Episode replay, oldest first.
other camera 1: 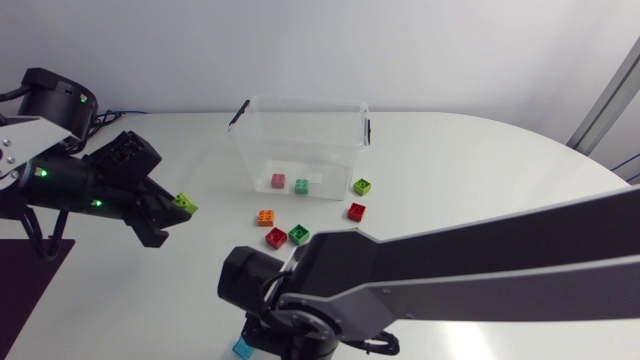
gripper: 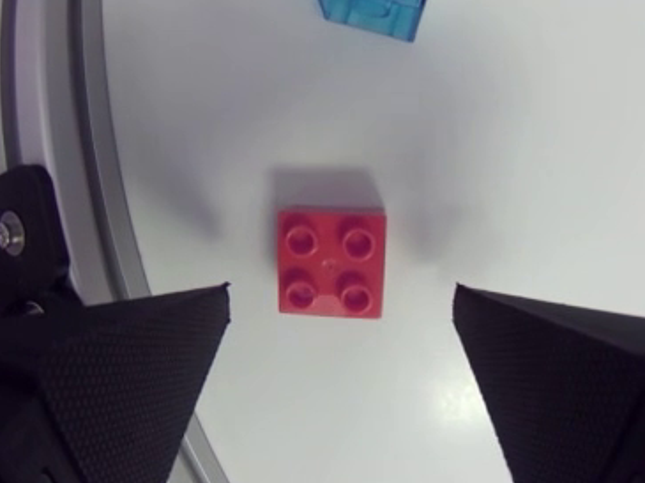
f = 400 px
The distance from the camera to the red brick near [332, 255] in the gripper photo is 4.5 in.
